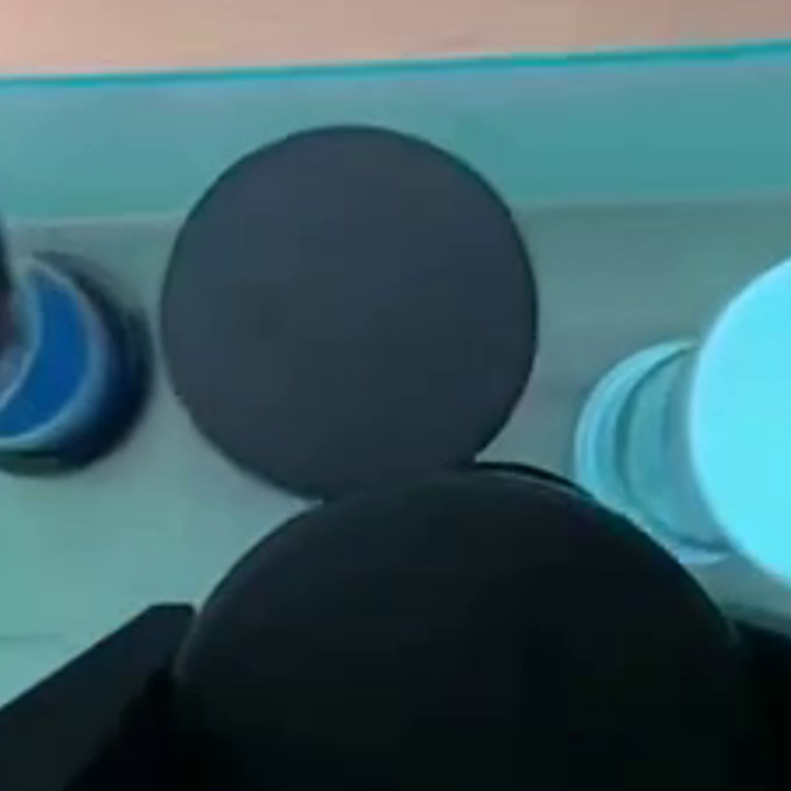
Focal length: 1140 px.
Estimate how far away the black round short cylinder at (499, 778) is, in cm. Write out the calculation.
Actual span: about 4.2 cm
Endpoints: (173, 778), (771, 778)
Span in the image = 771 - 173 = 598 px
Depth = focal length * actual span / span in the image = 1140 * 4.2 / 598 = 8.0 cm
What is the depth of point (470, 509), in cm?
8.2
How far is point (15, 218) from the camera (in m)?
0.24
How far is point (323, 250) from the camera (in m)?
0.14
